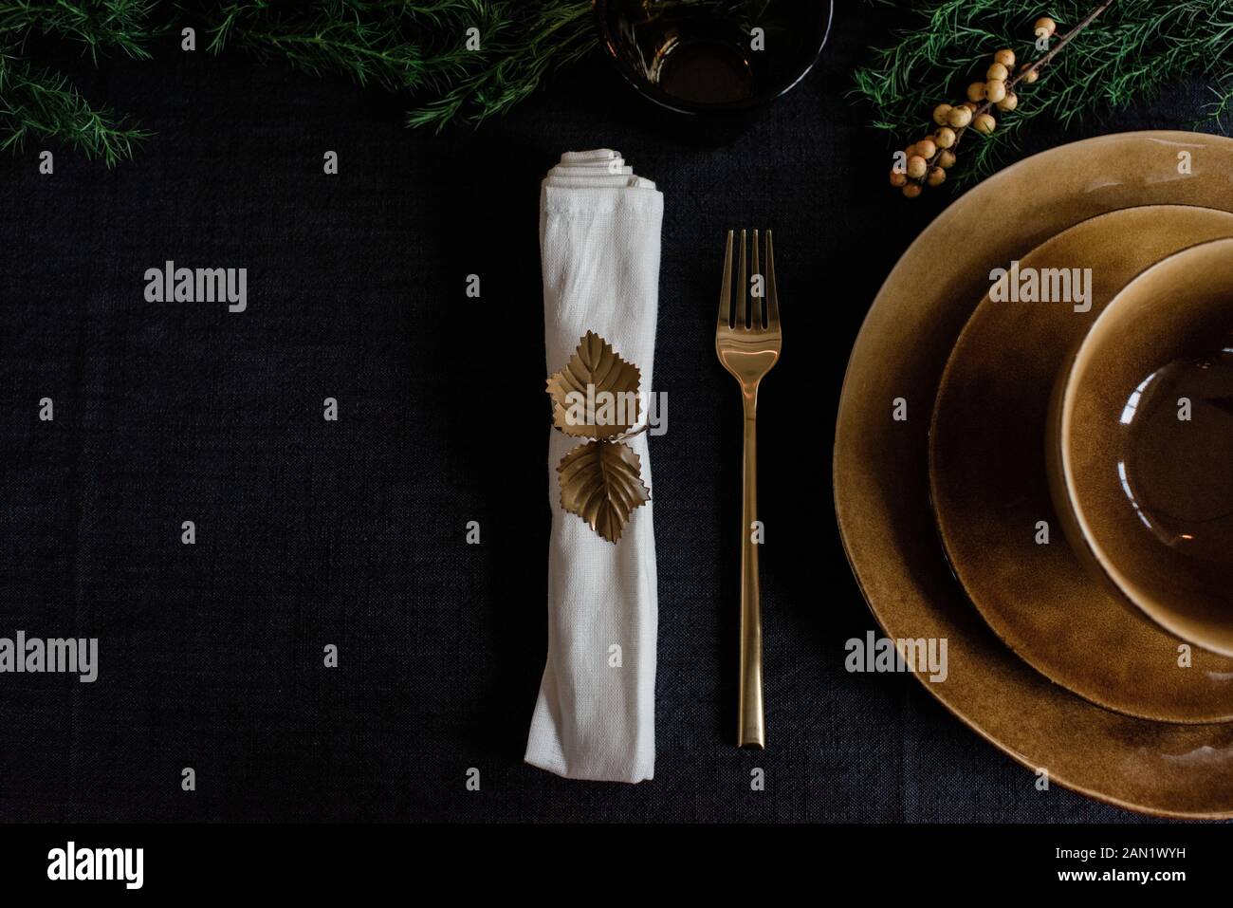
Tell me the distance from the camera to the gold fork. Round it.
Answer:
46 centimetres.
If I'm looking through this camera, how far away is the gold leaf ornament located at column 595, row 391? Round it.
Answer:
44 centimetres.
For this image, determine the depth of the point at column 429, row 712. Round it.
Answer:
47 centimetres.
